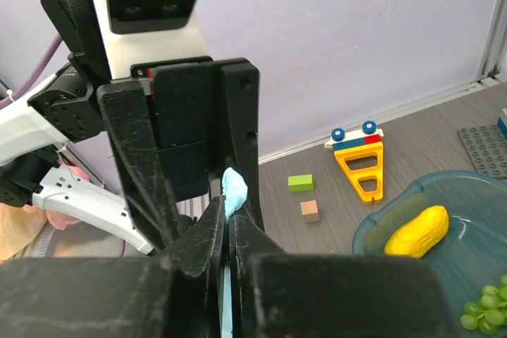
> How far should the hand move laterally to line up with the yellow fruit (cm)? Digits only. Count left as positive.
-29.4
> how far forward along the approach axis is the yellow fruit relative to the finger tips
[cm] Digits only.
13.9
